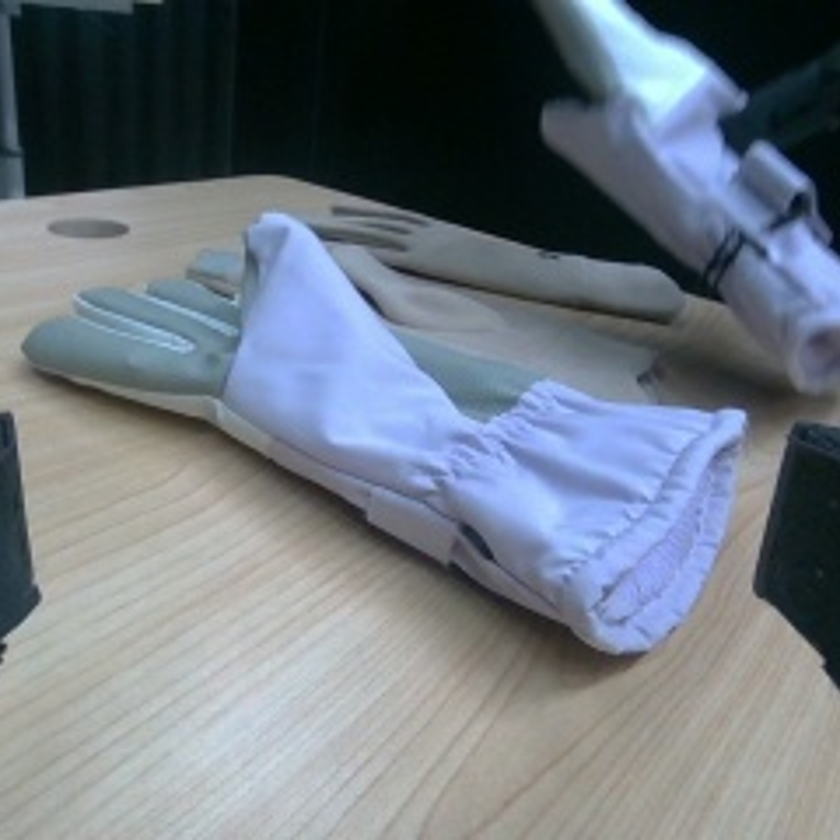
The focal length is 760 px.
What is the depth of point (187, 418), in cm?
27.4
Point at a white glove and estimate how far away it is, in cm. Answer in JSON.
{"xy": [561, 495], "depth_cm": 19.5}
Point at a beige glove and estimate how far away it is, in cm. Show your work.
Location: (432, 250)
Edges: (310, 220), (682, 305)
Apparent size = sqrt((682 - 310)^2 + (305 - 220)^2) = 382 px
Physical size ≈ 23.1 cm
Depth = focal length * physical size / apparent size = 760 * 23.1 / 382 = 46.0 cm
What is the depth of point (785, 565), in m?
0.09
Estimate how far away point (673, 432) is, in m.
0.21
